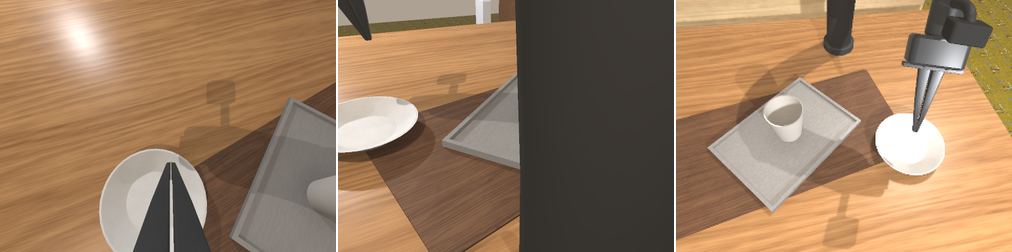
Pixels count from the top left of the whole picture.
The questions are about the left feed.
Operator: distance the tray at column 286, row 205 and the plate at column 137, row 194
(A) 236 mm (B) 794 mm (C) 433 mm
Robot: A
Operator: Can you tell how far the plate at column 137, row 194 is from the camera?
(A) 607 mm (B) 282 mm (C) 131 mm
Robot: B
Operator: How far is the surface at column 25, row 170 from me, looking through this camera?
(A) 497 mm (B) 300 mm (C) 181 mm
Robot: B
Operator: How far would I have to move to get from the surface at column 258, row 67 to the surface at column 25, row 170 in a straight line?
(A) 245 mm (B) 486 mm
Robot: B
Operator: Ranking the surface at column 302, row 142 and the surface at column 295, row 57 by distance from the camera, which comes out farther?
(A) the surface at column 302, row 142 (B) the surface at column 295, row 57
Robot: B
Operator: How far into the scene is the surface at column 131, row 239, counting from the camera?
(A) 257 mm (B) 145 mm (C) 82 mm
Robot: A
Operator: camera to the tray at column 286, row 205 distance pls
(A) 278 mm (B) 446 mm
Robot: A
Operator: Depth of the surface at column 109, row 35 from the viewer?
(A) 789 mm (B) 399 mm (C) 1560 mm (D) 202 mm
Robot: B
